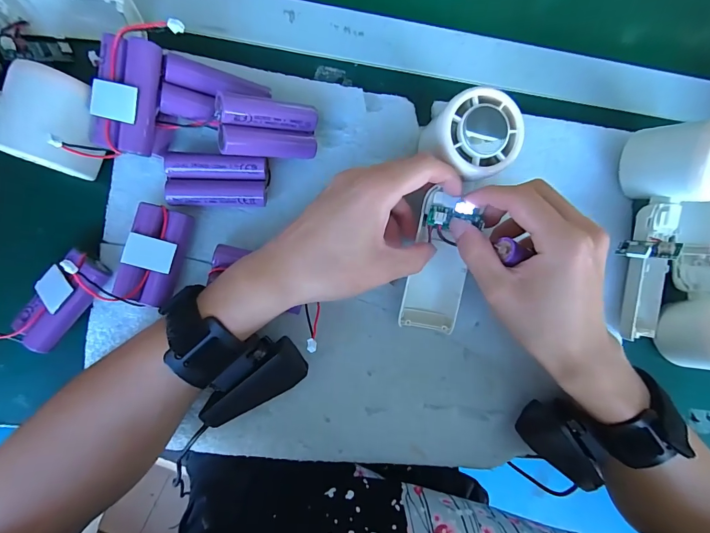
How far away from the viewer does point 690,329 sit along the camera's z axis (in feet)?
0.924

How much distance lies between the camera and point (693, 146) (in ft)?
0.816

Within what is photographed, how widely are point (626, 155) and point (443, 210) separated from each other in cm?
16.1

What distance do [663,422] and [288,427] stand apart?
244mm

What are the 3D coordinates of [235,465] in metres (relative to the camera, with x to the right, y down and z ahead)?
(-0.131, 0.218, 0.396)

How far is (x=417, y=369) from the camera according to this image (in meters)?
0.281

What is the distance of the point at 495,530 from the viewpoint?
242 millimetres

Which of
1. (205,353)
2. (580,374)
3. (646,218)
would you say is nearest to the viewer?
(205,353)

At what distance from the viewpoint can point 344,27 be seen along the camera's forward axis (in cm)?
28.7

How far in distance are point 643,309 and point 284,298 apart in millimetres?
301

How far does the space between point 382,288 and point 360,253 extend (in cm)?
7.5

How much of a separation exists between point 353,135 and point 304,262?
125 millimetres

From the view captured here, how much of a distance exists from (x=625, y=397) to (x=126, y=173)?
0.367 metres

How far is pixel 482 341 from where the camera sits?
28.7 centimetres

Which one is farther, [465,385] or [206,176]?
[465,385]

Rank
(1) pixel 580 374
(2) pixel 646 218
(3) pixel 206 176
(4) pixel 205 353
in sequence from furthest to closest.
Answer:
1. (2) pixel 646 218
2. (3) pixel 206 176
3. (1) pixel 580 374
4. (4) pixel 205 353

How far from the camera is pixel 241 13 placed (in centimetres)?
27.7

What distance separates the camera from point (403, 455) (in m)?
0.277

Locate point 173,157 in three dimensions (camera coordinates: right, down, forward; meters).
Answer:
(-0.122, -0.073, 0.243)

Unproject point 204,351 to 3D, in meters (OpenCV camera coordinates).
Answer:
(-0.083, 0.047, 0.200)

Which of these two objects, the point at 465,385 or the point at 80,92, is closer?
the point at 80,92

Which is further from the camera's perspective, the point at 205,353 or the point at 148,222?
the point at 148,222

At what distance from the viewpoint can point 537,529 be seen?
0.253 meters
